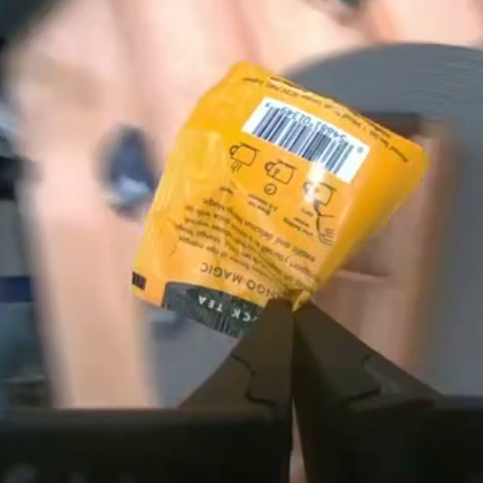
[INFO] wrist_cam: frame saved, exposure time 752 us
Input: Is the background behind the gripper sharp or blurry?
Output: Blurry
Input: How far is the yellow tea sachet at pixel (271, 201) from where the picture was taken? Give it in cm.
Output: 10.8 cm
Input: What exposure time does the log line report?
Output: 752 us
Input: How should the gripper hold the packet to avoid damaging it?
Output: Grip it gently by its edge so the thin wrapper doesn't tear.
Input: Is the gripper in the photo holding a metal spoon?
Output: No, it isn't holding a spoon.
